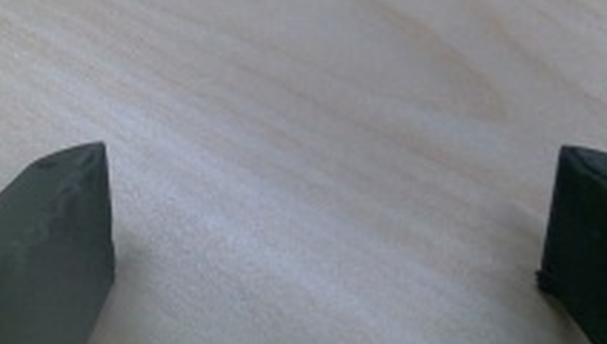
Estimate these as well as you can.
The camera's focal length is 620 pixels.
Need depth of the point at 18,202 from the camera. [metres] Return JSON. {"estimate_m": 0.072}
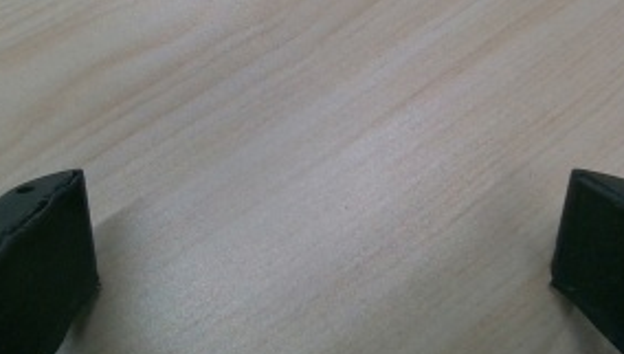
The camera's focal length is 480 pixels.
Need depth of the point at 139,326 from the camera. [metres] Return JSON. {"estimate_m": 0.094}
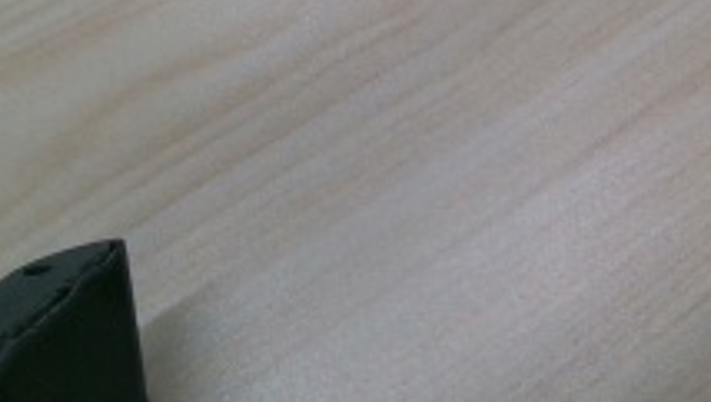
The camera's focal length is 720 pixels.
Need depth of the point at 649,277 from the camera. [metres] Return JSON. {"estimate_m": 0.103}
